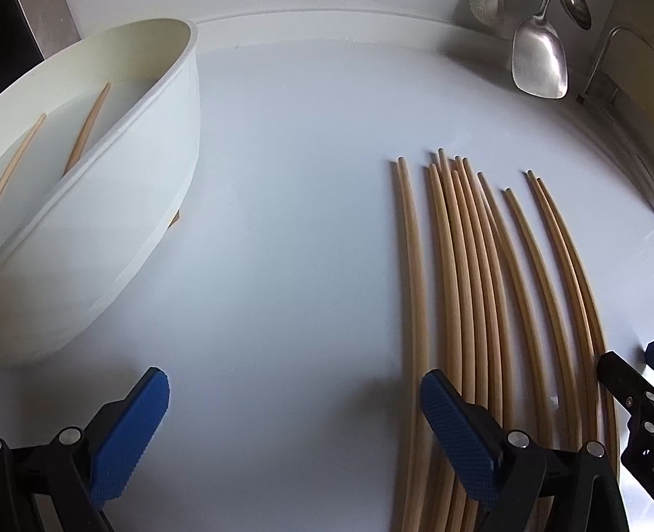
Along the camera's viewing axis, the point at (317,297) is 14.2 cm out.
Given the point at (351,460) and the point at (412,274), the farther one from the lens is the point at (412,274).
The extra depth of the point at (255,262) over the point at (483,385) is 2.9 cm.
Of the point at (540,246) and the point at (134,271), the one farther from the camera is the point at (540,246).
A straight line from the point at (255,262) to the point at (540,246) would be 17.0 cm long.
